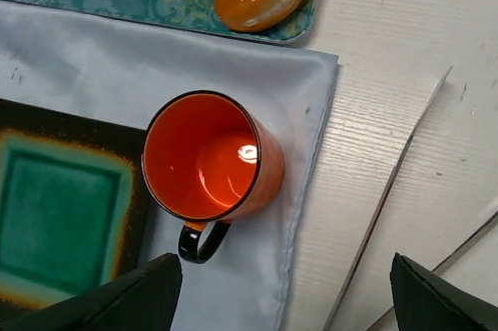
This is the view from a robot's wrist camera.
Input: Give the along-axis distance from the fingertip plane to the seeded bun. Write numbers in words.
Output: twenty-four centimetres
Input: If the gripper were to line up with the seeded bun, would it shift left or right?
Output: left
